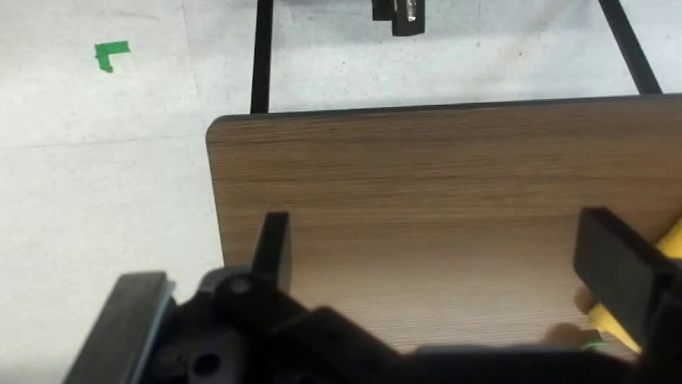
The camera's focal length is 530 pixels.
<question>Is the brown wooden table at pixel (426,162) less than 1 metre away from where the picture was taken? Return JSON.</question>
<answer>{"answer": true}</answer>
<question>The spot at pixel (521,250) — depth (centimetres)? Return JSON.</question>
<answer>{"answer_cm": 51.1}</answer>
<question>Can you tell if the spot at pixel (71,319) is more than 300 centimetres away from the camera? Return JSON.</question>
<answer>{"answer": false}</answer>
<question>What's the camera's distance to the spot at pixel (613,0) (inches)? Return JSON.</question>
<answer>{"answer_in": 39.7}</answer>
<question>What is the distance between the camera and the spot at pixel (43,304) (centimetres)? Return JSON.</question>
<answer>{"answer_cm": 142.9}</answer>
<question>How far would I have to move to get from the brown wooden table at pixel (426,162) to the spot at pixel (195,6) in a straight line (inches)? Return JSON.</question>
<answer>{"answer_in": 32.8}</answer>
